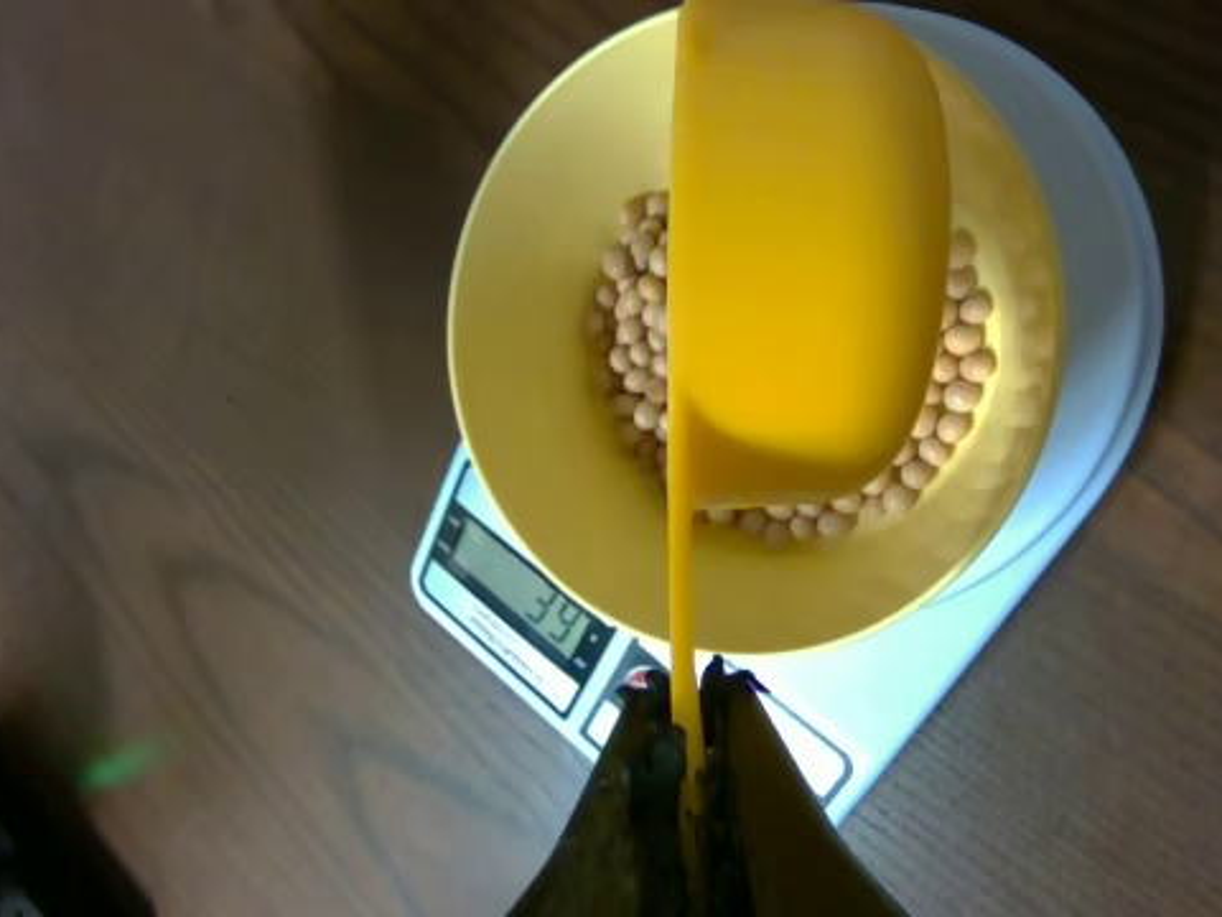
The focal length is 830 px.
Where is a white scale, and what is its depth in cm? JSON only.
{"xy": [854, 699], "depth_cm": 20.8}
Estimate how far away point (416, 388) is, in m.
0.287
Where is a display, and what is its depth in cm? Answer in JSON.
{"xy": [558, 622], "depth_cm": 25.2}
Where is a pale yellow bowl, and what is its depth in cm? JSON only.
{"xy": [803, 597], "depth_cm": 16.6}
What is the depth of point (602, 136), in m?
0.171
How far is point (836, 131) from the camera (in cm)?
9.0
